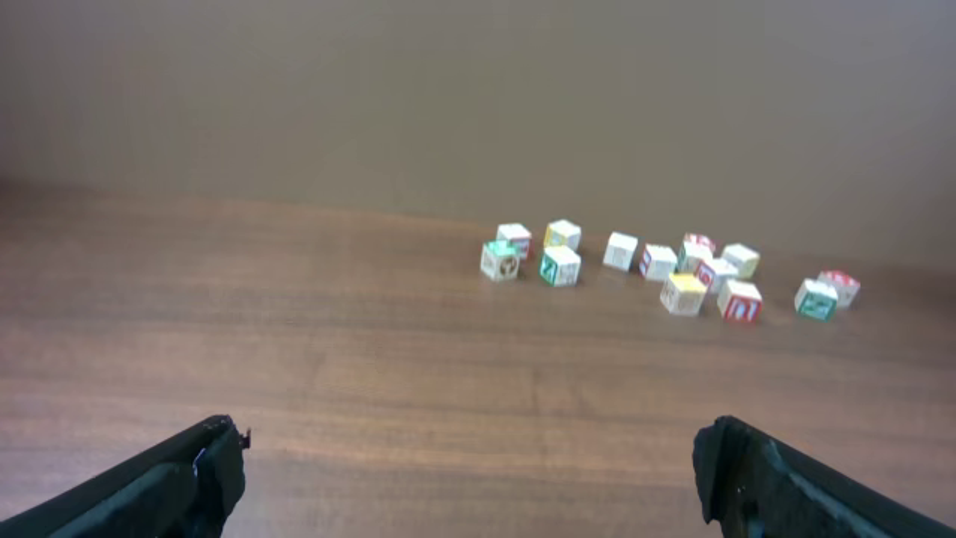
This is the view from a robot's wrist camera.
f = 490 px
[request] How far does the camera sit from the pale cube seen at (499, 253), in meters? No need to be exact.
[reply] 0.50 meters.
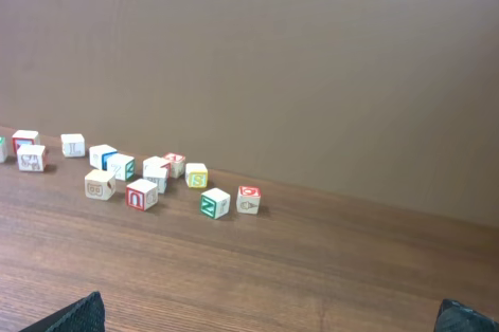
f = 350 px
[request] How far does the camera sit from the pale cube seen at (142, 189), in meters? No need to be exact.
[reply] 0.45 meters.
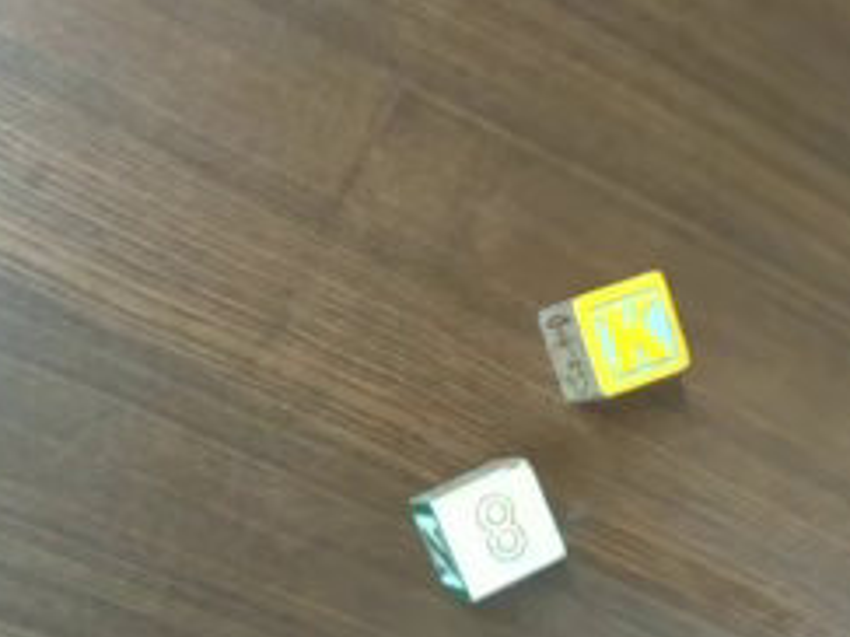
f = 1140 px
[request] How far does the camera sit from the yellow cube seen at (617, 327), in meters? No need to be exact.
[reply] 0.32 meters.
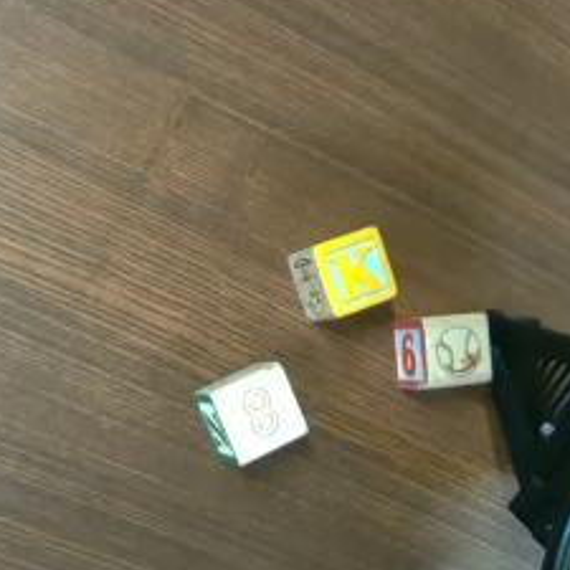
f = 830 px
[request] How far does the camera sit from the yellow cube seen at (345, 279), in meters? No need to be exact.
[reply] 0.32 meters.
